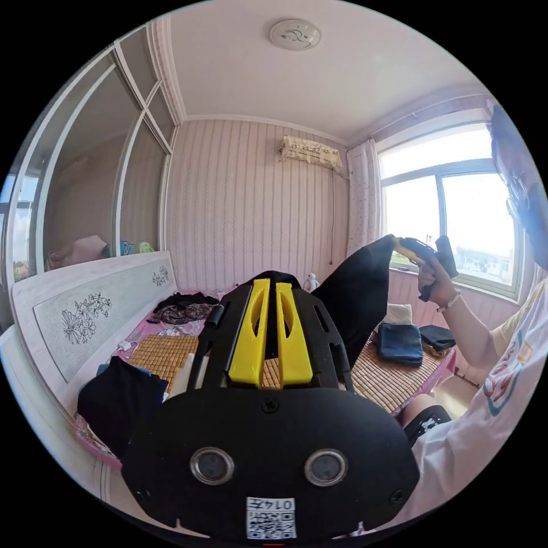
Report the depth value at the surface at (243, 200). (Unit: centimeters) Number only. 220.2
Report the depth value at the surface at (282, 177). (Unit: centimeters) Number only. 223.3
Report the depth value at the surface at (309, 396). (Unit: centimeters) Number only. 5.0
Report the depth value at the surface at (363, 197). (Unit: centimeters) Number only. 214.3
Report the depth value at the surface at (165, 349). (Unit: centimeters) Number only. 90.9
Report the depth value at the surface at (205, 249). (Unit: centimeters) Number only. 224.8
